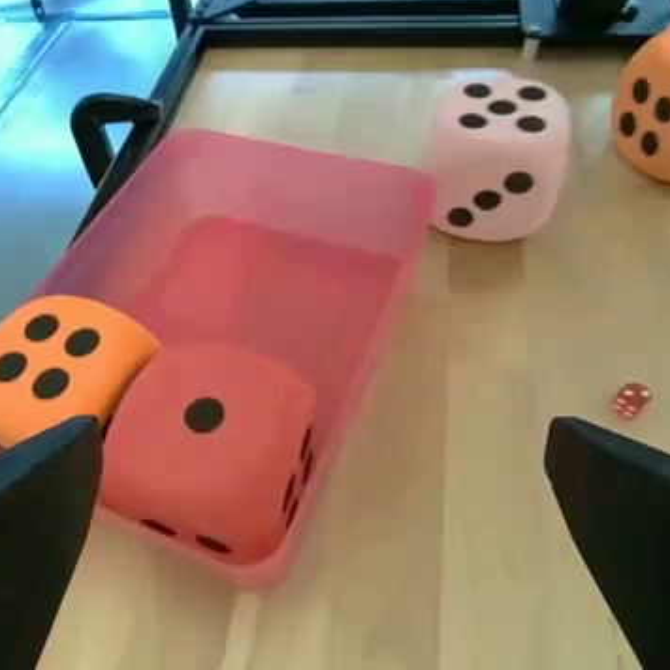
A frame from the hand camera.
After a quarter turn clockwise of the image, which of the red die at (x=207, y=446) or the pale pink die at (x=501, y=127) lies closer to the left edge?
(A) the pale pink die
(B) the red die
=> (B) the red die
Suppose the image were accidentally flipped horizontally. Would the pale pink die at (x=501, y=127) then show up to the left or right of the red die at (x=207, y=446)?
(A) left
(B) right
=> (A) left
